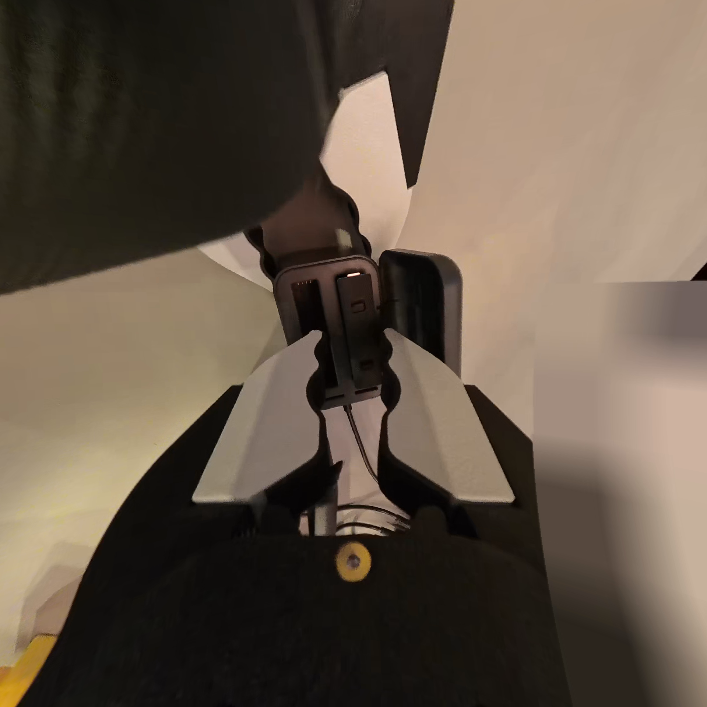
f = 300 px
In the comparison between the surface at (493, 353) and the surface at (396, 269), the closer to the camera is the surface at (396, 269).
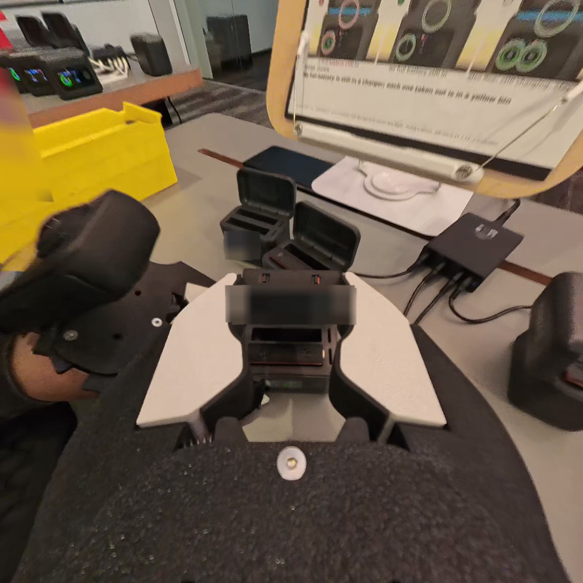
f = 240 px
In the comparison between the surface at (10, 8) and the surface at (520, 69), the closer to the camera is the surface at (520, 69).
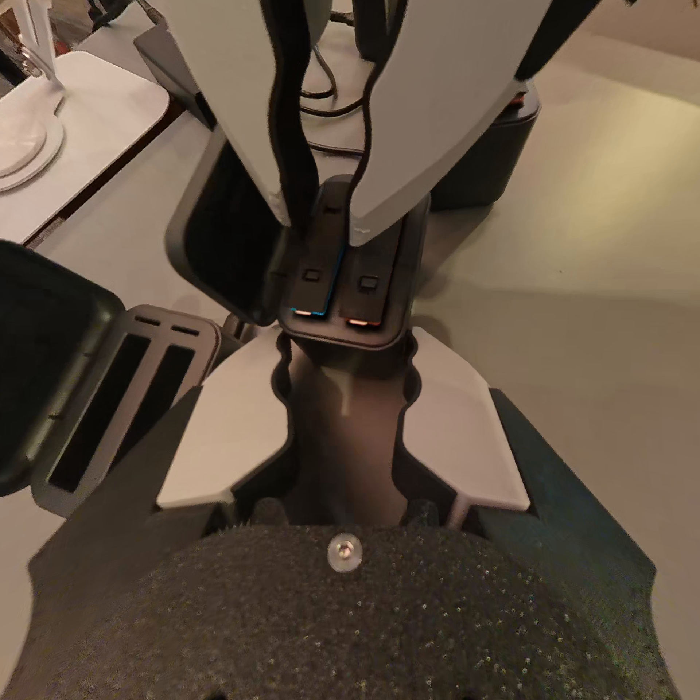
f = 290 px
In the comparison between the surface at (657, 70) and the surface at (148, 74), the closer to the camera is the surface at (657, 70).
